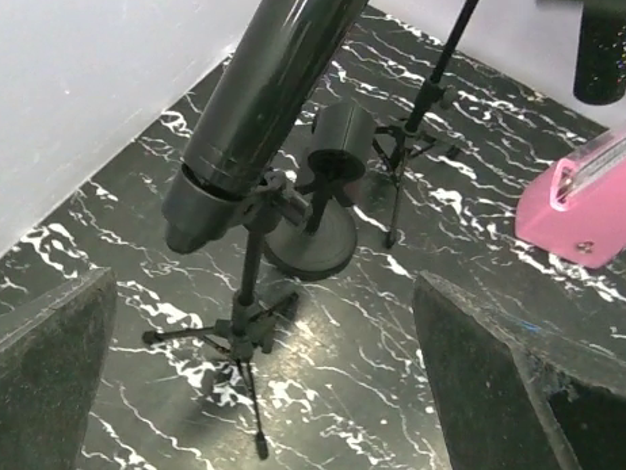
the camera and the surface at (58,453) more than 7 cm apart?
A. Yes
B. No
A. Yes
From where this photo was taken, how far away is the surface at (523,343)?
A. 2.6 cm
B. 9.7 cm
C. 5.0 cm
B. 9.7 cm
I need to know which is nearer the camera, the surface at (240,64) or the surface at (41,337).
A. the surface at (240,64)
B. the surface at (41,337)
B. the surface at (41,337)
